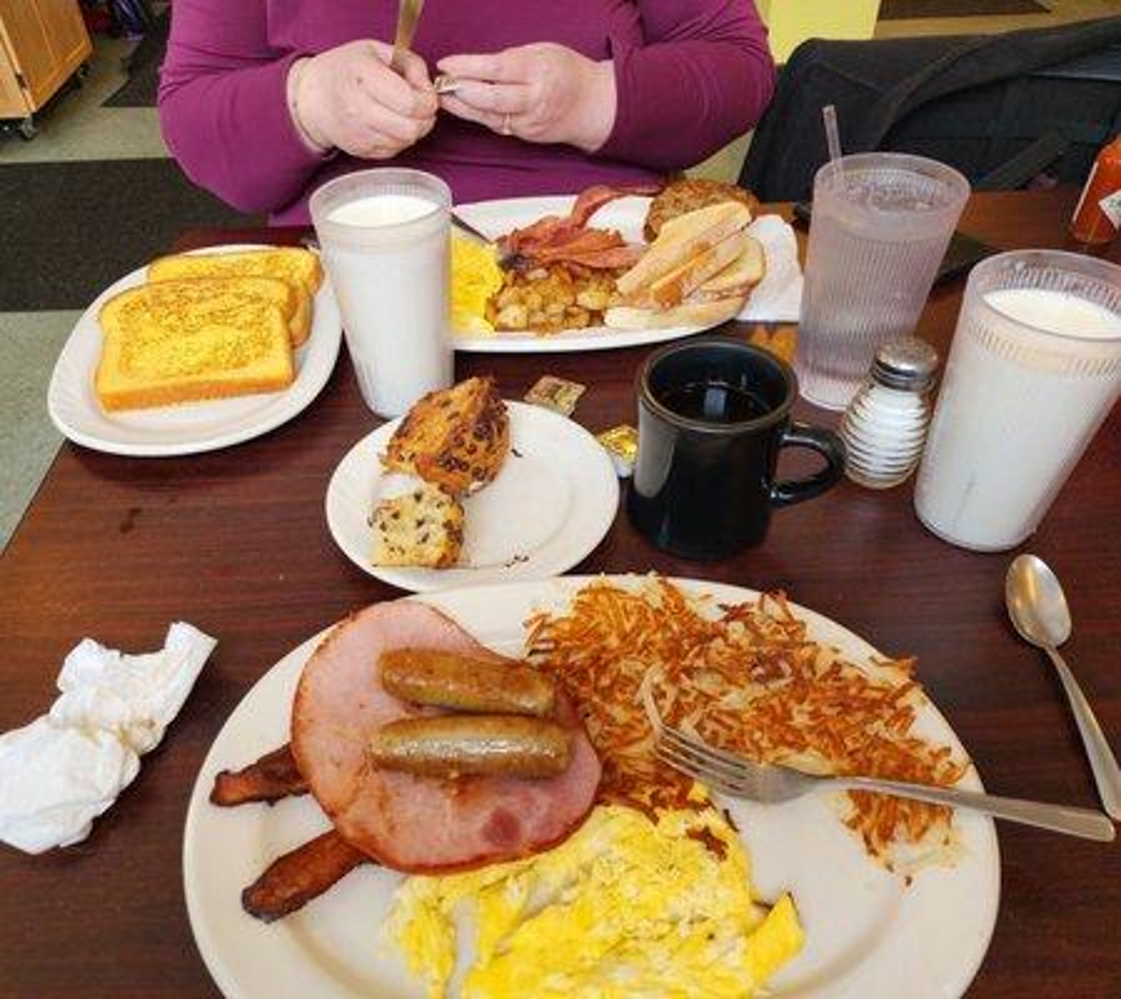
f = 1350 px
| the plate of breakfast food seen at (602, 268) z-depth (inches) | 32 |
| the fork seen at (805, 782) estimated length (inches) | 7 |
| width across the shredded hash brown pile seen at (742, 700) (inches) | 4 |
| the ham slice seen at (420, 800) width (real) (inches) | 4 |
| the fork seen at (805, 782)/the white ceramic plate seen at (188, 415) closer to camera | fork |
